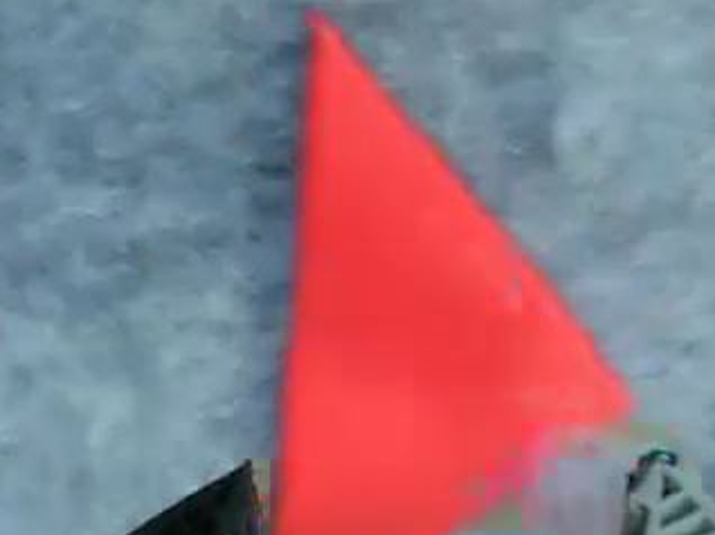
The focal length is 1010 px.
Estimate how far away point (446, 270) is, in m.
0.134
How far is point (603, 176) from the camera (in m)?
0.130
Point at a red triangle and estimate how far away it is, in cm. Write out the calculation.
Location: (437, 356)
Edges: (293, 326), (598, 351)
Span in pixels = √((598 − 293)² + (351 − 326)²) = 306 px
Real span ≈ 4.3 cm
Depth = focal length × real span / span in pixels = 1010 × 4.3 / 306 = 14.2 cm
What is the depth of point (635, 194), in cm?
13.2
